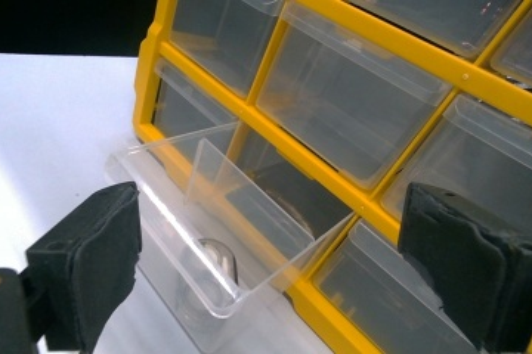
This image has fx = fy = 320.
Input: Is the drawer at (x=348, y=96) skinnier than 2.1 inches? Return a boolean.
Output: false
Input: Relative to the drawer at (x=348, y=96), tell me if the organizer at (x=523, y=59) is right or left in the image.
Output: right
